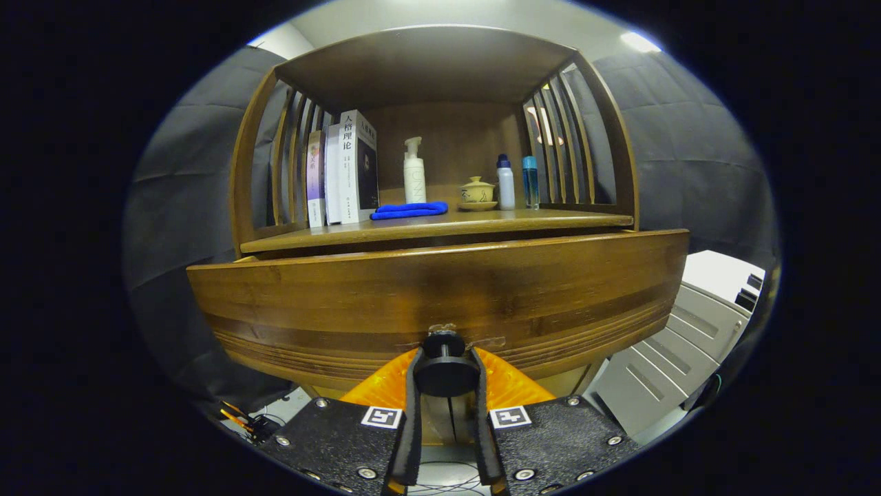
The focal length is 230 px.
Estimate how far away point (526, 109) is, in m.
0.456
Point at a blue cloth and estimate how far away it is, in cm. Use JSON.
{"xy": [414, 209], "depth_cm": 40.9}
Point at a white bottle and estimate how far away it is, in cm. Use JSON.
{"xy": [414, 169], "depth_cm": 42.7}
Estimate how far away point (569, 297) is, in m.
0.149
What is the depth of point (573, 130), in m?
0.318
